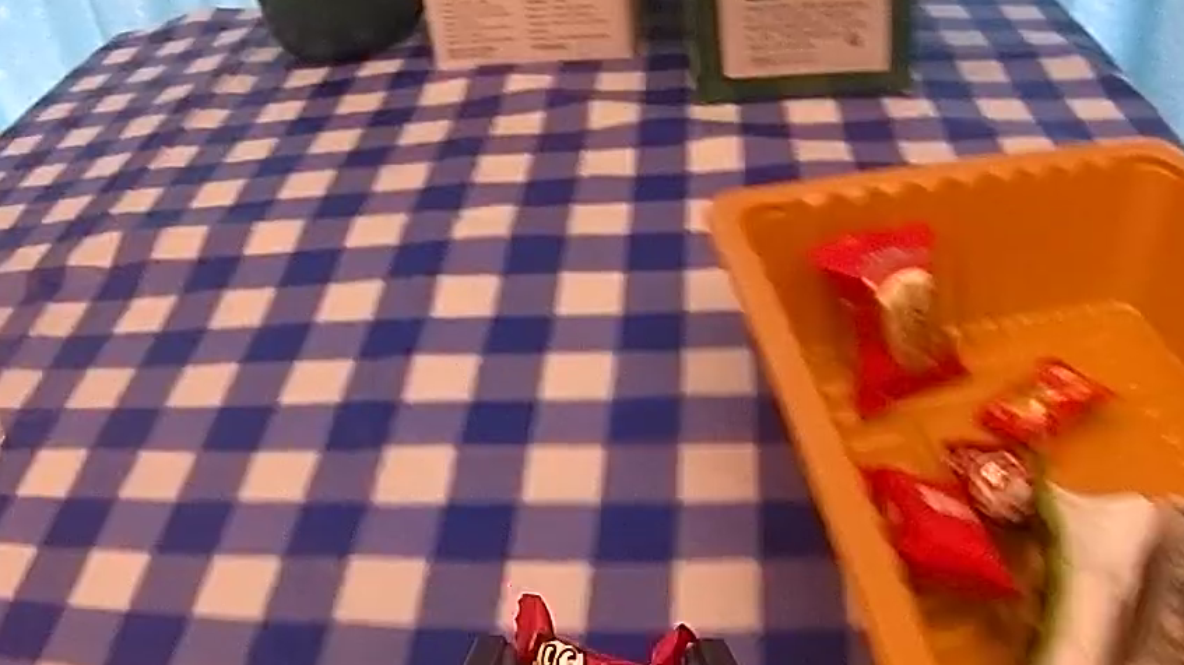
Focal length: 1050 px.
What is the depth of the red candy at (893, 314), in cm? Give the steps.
Real span ≈ 6.2 cm
Edge pixels: (869, 232), (916, 391)
Span in pixels = √((916 − 869)² + (391 − 232)²) = 166 px
Distance from the camera = focal length × real span ÷ span in pixels = 1050 × 6.2 ÷ 166 = 39.2 cm
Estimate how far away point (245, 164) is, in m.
0.59
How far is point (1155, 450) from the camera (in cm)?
35.3
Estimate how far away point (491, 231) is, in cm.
50.0
